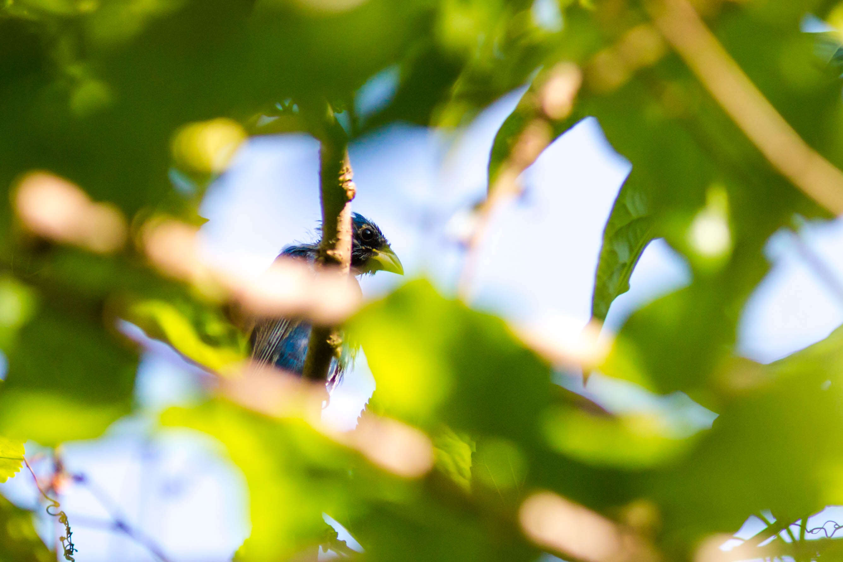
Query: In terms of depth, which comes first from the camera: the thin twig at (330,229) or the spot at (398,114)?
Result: The spot at (398,114)
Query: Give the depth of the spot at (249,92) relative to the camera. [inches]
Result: 10.5 in
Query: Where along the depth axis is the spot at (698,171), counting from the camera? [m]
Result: 0.297 m
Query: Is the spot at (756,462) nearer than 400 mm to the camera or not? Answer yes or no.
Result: Yes
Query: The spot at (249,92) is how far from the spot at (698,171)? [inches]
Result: 4.9 in
